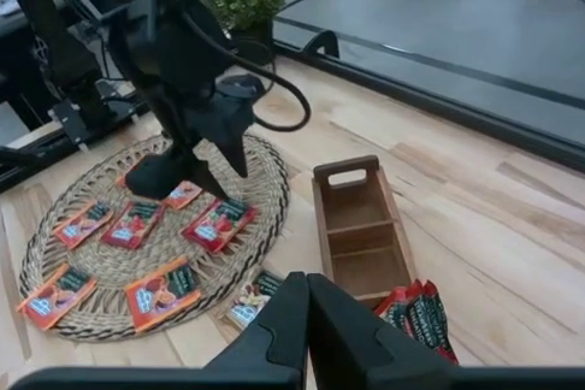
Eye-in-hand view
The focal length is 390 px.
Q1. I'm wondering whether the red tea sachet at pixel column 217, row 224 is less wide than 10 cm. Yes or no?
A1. yes

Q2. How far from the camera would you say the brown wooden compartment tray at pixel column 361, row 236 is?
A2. 38.1 cm or so.

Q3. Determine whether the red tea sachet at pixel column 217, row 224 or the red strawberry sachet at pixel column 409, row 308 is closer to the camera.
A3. The nearer one is the red strawberry sachet.

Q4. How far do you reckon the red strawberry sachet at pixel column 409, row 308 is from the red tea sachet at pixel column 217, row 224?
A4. The distance is about 25.7 cm.

